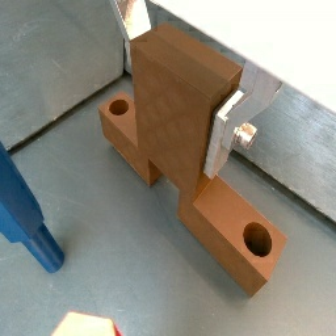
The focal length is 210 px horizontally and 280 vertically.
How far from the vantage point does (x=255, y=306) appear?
0.146 metres

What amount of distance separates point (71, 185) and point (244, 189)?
169 mm

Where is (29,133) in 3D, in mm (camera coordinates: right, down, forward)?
(-151, -31, 229)

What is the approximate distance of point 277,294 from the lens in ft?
0.492

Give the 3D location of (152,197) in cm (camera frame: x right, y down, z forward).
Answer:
(-1.1, 2.0, 19.5)

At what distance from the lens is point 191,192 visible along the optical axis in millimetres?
159

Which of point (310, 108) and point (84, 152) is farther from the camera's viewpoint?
point (84, 152)

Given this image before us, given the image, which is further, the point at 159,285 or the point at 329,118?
the point at 329,118

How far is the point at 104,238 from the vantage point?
0.570 ft

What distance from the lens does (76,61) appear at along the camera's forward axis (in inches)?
10.16

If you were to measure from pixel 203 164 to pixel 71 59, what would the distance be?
0.684 ft

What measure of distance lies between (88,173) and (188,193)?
0.107 meters

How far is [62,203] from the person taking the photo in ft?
0.625

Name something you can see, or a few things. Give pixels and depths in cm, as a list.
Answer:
- blue peg [24,210]: 11.3 cm

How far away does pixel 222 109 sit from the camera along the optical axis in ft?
0.368

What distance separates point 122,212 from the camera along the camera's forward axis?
18.7 centimetres

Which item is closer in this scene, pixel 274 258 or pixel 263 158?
pixel 274 258

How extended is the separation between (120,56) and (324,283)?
294mm
